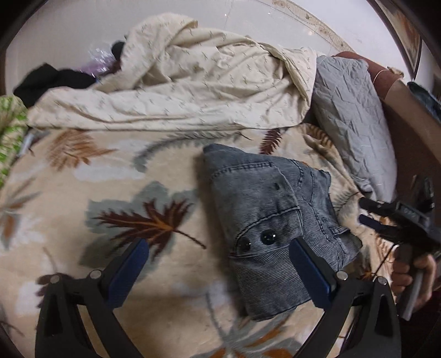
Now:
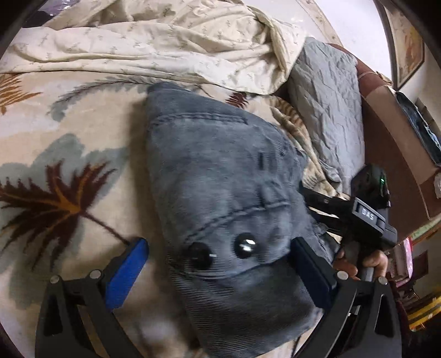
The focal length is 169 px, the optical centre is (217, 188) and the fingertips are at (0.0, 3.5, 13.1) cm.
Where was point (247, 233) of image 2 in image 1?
[268, 230]
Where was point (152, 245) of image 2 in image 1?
[219, 247]
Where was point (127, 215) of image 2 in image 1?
[203, 230]
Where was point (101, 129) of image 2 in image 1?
[176, 177]
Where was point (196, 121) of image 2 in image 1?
[238, 171]
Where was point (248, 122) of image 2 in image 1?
[272, 164]
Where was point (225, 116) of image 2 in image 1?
[256, 163]
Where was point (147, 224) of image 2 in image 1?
[216, 236]
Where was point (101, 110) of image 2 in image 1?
[173, 163]
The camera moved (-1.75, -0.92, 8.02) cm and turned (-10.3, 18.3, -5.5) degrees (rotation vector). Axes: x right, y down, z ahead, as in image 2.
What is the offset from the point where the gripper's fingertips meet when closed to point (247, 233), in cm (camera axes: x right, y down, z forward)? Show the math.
Same point in image 1: (268, 230)
Lens distortion: too large to triangulate
Depth by eye ≈ 8.4 cm
Right of the camera ≈ 1.5 cm
Down from the camera ≈ 2.4 cm
From the fingertips = (right, down, depth) − fingertips = (1.5, 2.4, 8.4) − (0.0, 3.5, 13.1) = (1.5, -1.1, -4.7) cm
Would closing now pinch that exact spot? no
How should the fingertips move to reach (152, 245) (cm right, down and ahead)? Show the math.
Same point in image 1: (219, 247)
Lens distortion: small
With the camera's turn undone = (219, 247) rotated by (10.3, -18.3, 5.5) degrees = (160, 214)
Shift in y = 214 − 245 = -31 px
Pixels from centre = 214 − 188 = 26 px
Depth = (focal length × move down − pixels from centre × move ahead) / shift = (169 × (-0.92) − 26 × 8.02) / (-31) = (-155.48 − 208.52) / (-31) = -364 / (-31) = 11.7 cm
Right of the camera ≈ -5.0 cm
Down from the camera ≈ 4.4 cm
From the fingertips = (right, down, depth) − fingertips = (-5.0, 4.4, 11.7) − (0.0, 3.5, 13.1) = (-5.0, 0.9, -1.4) cm
Would closing now pinch that exact spot? maybe
